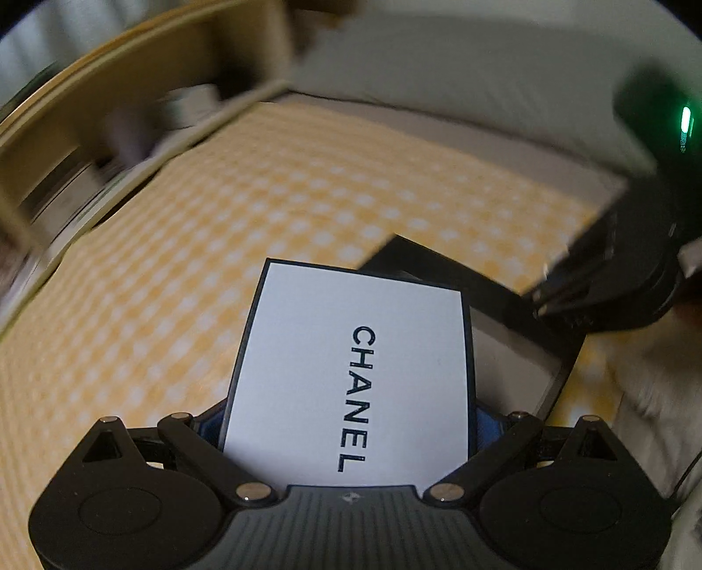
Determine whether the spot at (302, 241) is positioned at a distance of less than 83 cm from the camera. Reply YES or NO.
YES
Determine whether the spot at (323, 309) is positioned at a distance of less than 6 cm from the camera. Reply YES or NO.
NO
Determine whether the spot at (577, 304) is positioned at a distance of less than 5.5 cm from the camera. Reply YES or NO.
NO
